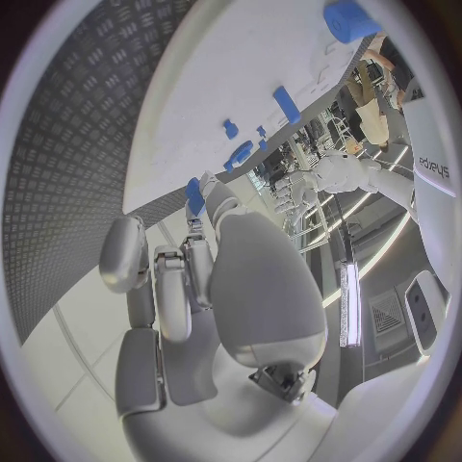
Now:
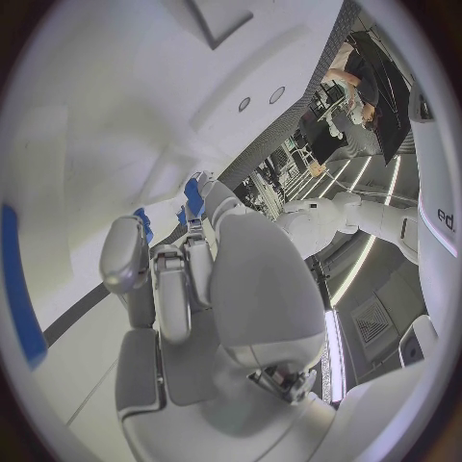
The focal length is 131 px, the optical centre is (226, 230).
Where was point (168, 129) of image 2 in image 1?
[291, 94]
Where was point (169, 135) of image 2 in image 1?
[290, 96]
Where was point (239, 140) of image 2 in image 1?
[302, 104]
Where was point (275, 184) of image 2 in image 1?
[313, 147]
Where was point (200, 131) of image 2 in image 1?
[296, 97]
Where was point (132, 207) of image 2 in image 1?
[262, 120]
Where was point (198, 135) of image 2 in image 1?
[294, 98]
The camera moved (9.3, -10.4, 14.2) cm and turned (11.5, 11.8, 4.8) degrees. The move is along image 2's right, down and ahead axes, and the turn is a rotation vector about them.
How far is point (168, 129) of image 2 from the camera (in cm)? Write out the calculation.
In image 1: (291, 94)
Lens distortion: too large to triangulate
Estimated depth ≈ 6.7 cm
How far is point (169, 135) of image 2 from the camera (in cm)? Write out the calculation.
In image 1: (290, 96)
Lens distortion: too large to triangulate
Estimated depth ≈ 7.2 cm
